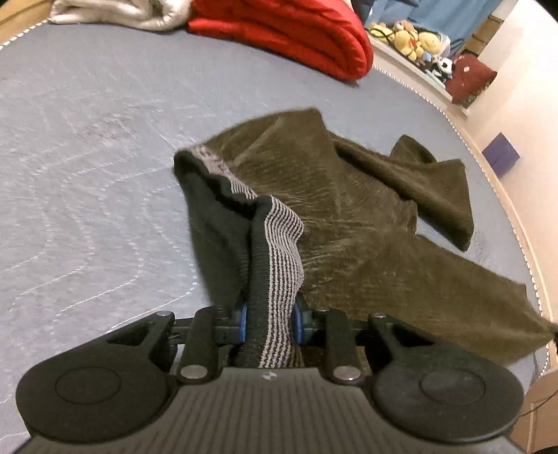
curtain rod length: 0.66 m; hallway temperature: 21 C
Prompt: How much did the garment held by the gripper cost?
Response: I can't tell from the photo how much the garment cost.

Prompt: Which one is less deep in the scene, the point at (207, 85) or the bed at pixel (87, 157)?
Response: The bed at pixel (87, 157)

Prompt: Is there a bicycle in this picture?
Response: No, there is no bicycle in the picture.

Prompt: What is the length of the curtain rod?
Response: The curtain rod is 0.66 m long.

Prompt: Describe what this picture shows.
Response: A black gripper holds part of a dark olive-brown garment with a striped ribbed edge over a grey patterned bedspread, with folded red and cream fabric and some soft toys in the background.

